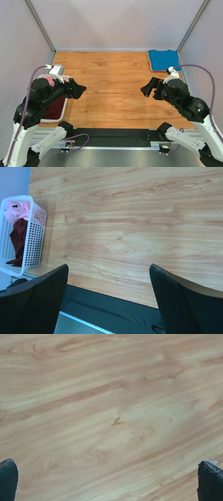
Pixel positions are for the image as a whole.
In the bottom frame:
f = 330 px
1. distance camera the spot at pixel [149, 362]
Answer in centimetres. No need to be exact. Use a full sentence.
The spot at pixel [149, 362] appears at a camera distance of 64 centimetres.
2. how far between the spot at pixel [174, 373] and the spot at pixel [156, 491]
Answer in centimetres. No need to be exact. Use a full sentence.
A straight line from the spot at pixel [174, 373] to the spot at pixel [156, 491] would be 24 centimetres long.
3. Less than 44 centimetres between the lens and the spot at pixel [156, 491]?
No.
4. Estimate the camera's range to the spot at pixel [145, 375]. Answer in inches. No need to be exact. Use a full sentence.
The range from the camera to the spot at pixel [145, 375] is 25 inches.
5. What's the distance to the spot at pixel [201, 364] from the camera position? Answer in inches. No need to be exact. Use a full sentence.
The distance from the camera to the spot at pixel [201, 364] is 27 inches.
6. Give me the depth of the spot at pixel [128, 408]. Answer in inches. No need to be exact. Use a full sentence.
The z-distance from the camera to the spot at pixel [128, 408] is 23 inches.
